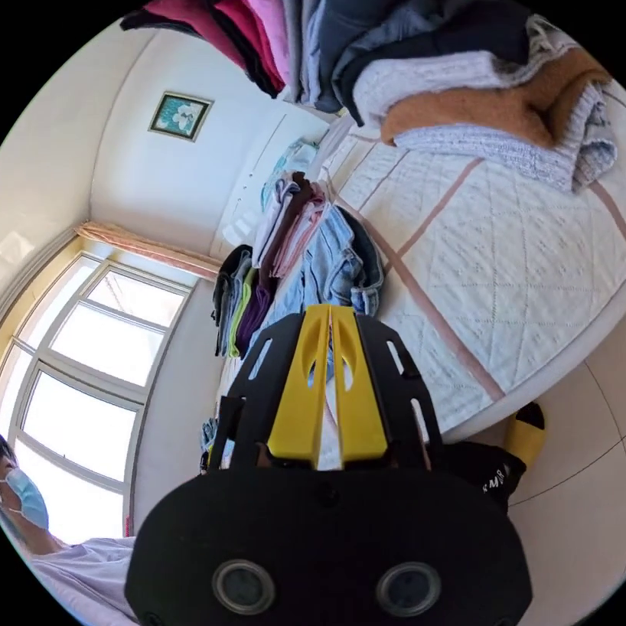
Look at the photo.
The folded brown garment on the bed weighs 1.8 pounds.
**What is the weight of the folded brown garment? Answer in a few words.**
1.8 pounds

**From where the camera sits, does the surface at (x=239, y=216) lie nearer than the white quilted bed near (x=501, y=268)?**
no

**What distance separates the surface at (x=239, y=482) from the surface at (x=239, y=216)? A rough figure will do.**
260 cm

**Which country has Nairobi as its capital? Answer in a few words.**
Kenya

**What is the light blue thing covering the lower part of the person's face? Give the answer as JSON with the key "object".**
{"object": "face mask"}

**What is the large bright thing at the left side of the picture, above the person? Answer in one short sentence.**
It is a window.

**how far the white quilted bed near (x=501, y=268) from the surface at (x=263, y=226)
A rough figure will do.**
63 cm

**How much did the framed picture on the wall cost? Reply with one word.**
Unknown

